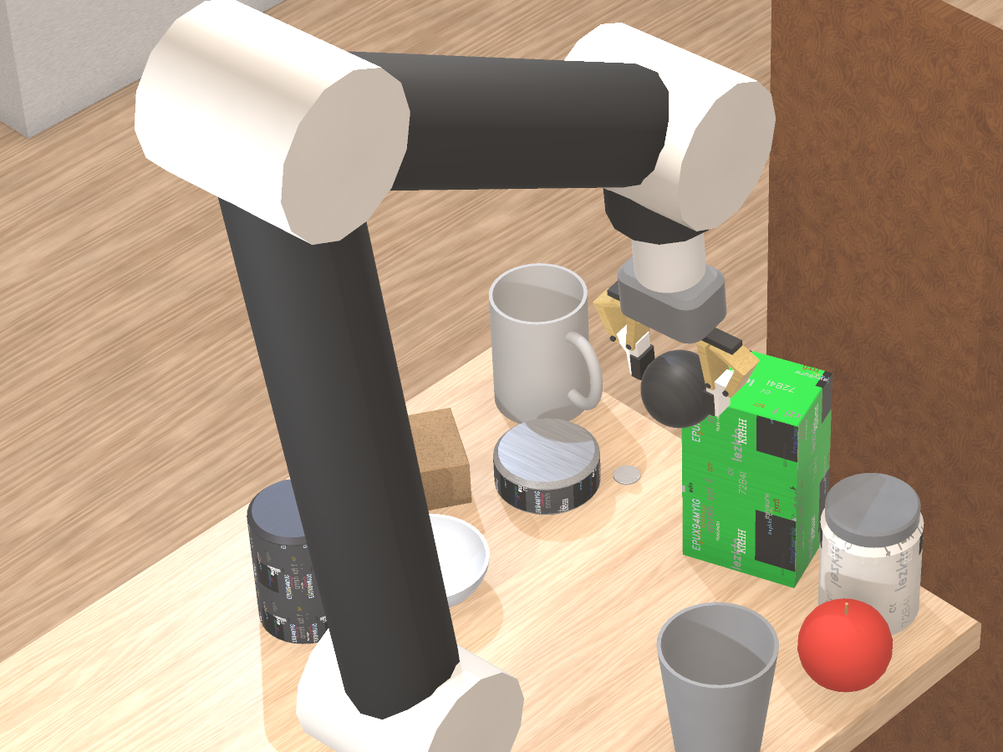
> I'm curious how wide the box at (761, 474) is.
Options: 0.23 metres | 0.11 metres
0.11 metres
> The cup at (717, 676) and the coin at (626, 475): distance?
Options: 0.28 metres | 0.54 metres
0.28 metres
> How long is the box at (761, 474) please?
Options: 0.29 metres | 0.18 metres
0.18 metres
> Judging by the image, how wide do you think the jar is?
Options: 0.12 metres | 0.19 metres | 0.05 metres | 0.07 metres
0.07 metres
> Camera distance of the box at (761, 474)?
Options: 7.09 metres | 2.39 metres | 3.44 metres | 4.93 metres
2.39 metres
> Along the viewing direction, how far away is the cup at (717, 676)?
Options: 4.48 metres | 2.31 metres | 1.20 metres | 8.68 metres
2.31 metres
